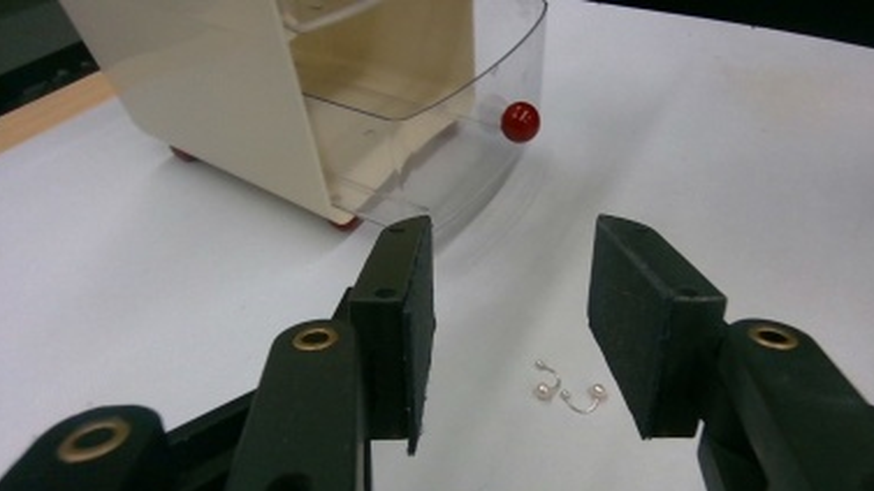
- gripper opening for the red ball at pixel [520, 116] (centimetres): 1.6
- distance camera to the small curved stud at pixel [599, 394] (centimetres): 19.1
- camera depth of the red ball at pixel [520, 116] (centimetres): 21.3
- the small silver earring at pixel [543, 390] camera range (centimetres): 19.3
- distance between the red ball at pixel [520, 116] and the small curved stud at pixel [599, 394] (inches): 4.6
